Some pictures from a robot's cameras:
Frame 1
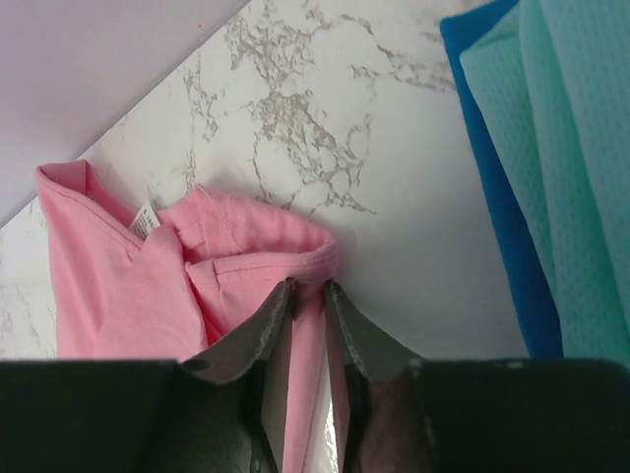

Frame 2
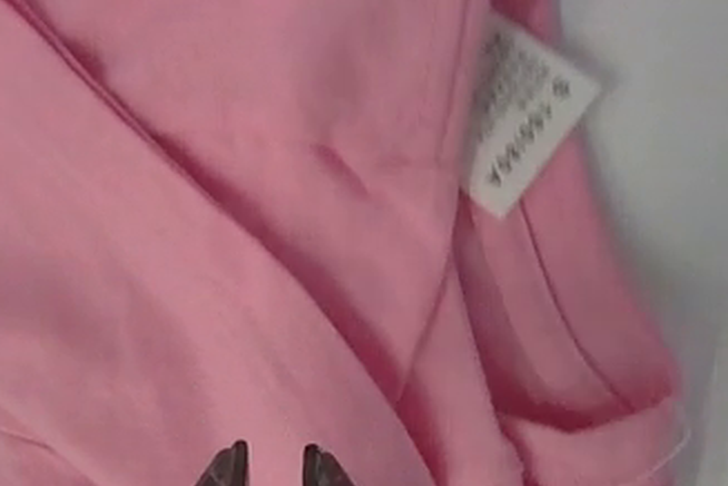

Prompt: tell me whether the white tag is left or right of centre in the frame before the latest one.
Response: left

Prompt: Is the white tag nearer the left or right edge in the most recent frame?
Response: right

